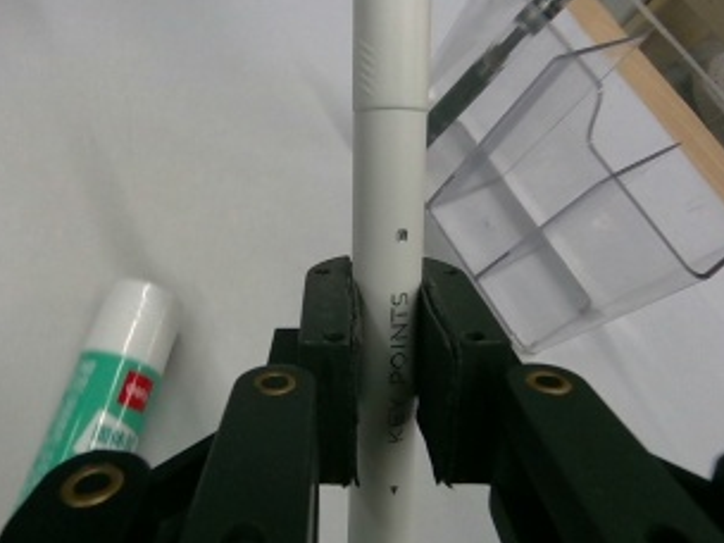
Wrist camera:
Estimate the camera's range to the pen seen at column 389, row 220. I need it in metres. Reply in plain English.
The photo places the pen seen at column 389, row 220 at a depth of 0.087 metres.

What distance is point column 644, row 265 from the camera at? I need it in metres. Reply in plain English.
The estimated depth of point column 644, row 265 from the camera is 0.176 metres.

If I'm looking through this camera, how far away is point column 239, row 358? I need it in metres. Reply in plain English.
Measured from the camera, point column 239, row 358 is 0.188 metres away.

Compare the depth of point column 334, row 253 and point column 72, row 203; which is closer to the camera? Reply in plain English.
In this photo, of point column 334, row 253 and point column 72, row 203, the one closer to the camera is point column 72, row 203.

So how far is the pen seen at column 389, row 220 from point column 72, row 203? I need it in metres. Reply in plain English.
The estimated distance from point column 72, row 203 to the pen seen at column 389, row 220 is 0.154 metres.

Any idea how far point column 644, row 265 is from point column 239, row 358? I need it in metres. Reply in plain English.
The straight-line distance between point column 644, row 265 and point column 239, row 358 is 0.143 metres.

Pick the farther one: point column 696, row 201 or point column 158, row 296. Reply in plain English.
Between point column 158, row 296 and point column 696, row 201, the one that lies farther from the camera is point column 696, row 201.

